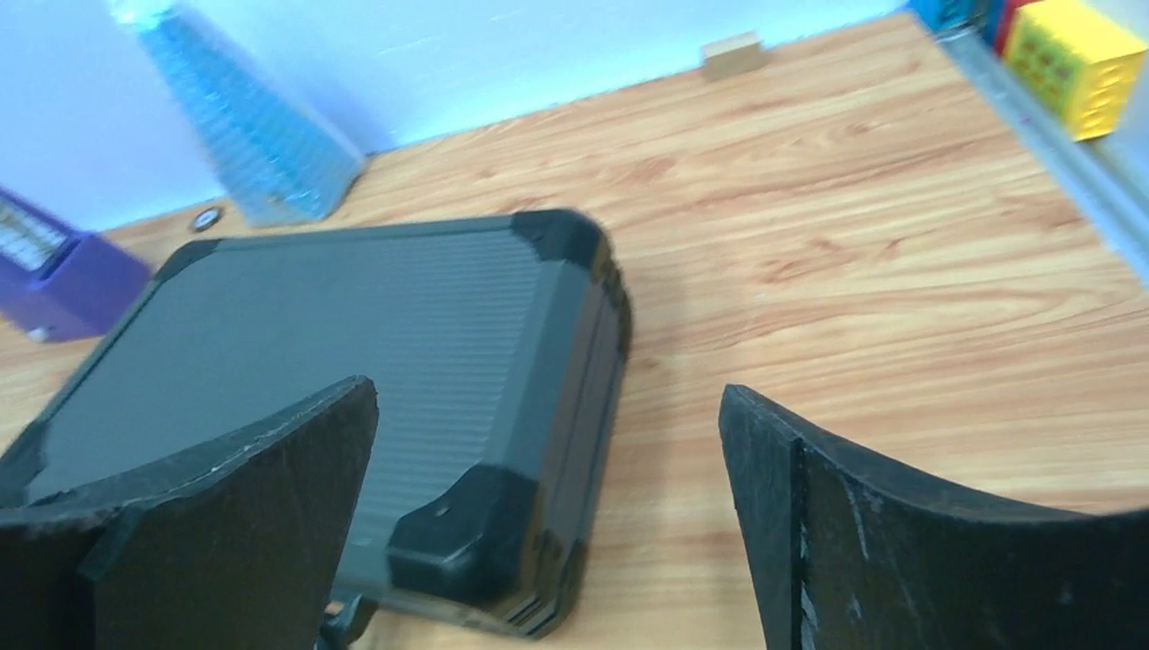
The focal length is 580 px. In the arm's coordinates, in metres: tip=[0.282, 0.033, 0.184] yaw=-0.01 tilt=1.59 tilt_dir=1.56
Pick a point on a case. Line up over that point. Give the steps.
Case: at (468, 310)
Where the gripper would land: (661, 590)
Offset right in the image: about -0.070 m
Offset up in the image: about 0.111 m
Image right, in the arm's axes = (cos(yaw), sin(yaw)) = (cos(-0.01), sin(-0.01)) = (1.000, -0.010)
Image up, in the arm's axes = (-sin(yaw), cos(yaw)) = (0.010, 1.000)
Move = offset right * image right + offset up * image up = -0.070 * (1.000, -0.010) + 0.111 * (0.010, 1.000) = (-0.069, 0.112) m
Goal = tip + move = (0.282, 0.033) + (-0.069, 0.112) = (0.213, 0.145) m
Length of the move = sqrt((-0.069)^2 + 0.112^2) = 0.132 m
Lined up before the move (within 0.02 m)? 0.132 >= 0.02, so no
